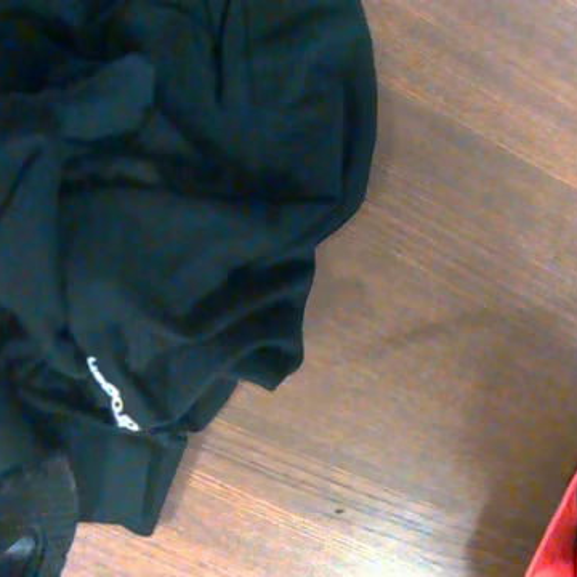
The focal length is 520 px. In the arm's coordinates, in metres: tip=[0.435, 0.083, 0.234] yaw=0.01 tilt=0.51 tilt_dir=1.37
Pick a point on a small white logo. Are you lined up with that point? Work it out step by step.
Small white logo: at (125, 422)
Spot straight below the gripper: (289, 367)
Offset right in the picture ~ -0.085 m
Offset up in the picture ~ -0.028 m
Picture right, in the arm's axes = (cos(yaw), sin(yaw)) = (cos(0.01), sin(0.01)) = (1.000, 0.010)
Picture up, in the arm's axes = (-sin(yaw), cos(yaw)) = (-0.010, 1.000)
Move = offset right * picture right + offset up * picture up = -0.085 * (1.000, 0.010) + (-0.028) * (-0.010, 1.000) = (-0.085, -0.029) m
Target = tip + move = (0.435, 0.083) + (-0.085, -0.029) = (0.350, 0.054) m
Length of the move = sqrt((-0.085)**2 + (-0.029)**2) = 0.090 m
Lined up (within 0.02 m)? 0.090 >= 0.02, so no
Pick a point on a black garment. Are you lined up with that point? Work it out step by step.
Black garment: at (76, 225)
Spot straight below the gripper: (289, 367)
Offset right in the picture ~ -0.098 m
Offset up in the picture ~ 0.068 m
Picture right, in the arm's axes = (cos(yaw), sin(yaw)) = (cos(0.01), sin(0.01)) = (1.000, 0.010)
Picture up, in the arm's axes = (-sin(yaw), cos(yaw)) = (-0.010, 1.000)
Move = offset right * picture right + offset up * picture up = -0.098 * (1.000, 0.010) + 0.068 * (-0.010, 1.000) = (-0.099, 0.067) m
Target = tip + move = (0.435, 0.083) + (-0.099, 0.067) = (0.336, 0.150) m
Length of the move = sqrt((-0.099)**2 + 0.067**2) = 0.120 m
Lined up (within 0.02 m)? 0.120 >= 0.02, so no
